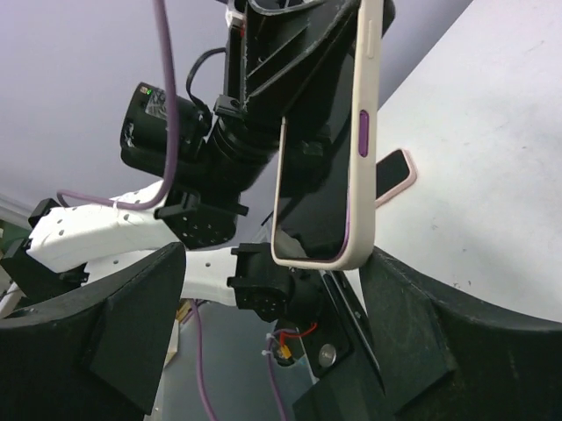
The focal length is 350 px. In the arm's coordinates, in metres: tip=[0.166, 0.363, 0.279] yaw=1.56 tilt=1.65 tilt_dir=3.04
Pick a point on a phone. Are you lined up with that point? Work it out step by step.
Phone: at (397, 174)
Going straight down, the gripper lands at: (300, 267)
Error right in the image ≈ -0.030 m, ignoring height (the point only appears right of the landing spot because of the viewpoint)
Error up in the image ≈ 0.309 m
Image right, in the arm's axes = (cos(yaw), sin(yaw)) = (cos(1.56), sin(1.56)) = (0.011, 1.000)
Image up, in the arm's axes = (-sin(yaw), cos(yaw)) = (-1.000, 0.011)
Move = error right · image right + error up · image up = -0.030 · (0.011, 1.000) + 0.309 · (-1.000, 0.011) = (-0.309, -0.027) m
New position = tip + move = (0.166, 0.363) + (-0.309, -0.027) = (-0.143, 0.336) m
Length of the move = √((-0.309)² + (-0.027)²) = 0.310 m
Lined up (within 0.02 m)? 0.310 ≥ 0.02, so no
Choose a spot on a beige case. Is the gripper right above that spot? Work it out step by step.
Beige case: at (362, 195)
Going straight down, the gripper lands at: (300, 267)
Error right in the image ≈ 0.045 m
Error up in the image ≈ 0.004 m
Image right, in the arm's axes = (cos(yaw), sin(yaw)) = (cos(1.56), sin(1.56)) = (0.011, 1.000)
Image up, in the arm's axes = (-sin(yaw), cos(yaw)) = (-1.000, 0.011)
Move = error right · image right + error up · image up = 0.045 · (0.011, 1.000) + 0.004 · (-1.000, 0.011) = (-0.004, 0.045) m
New position = tip + move = (0.166, 0.363) + (-0.004, 0.045) = (0.162, 0.408) m
Length of the move = √((-0.004)² + 0.045²) = 0.045 m
Lined up (within 0.02 m)? 0.045 ≥ 0.02, so no
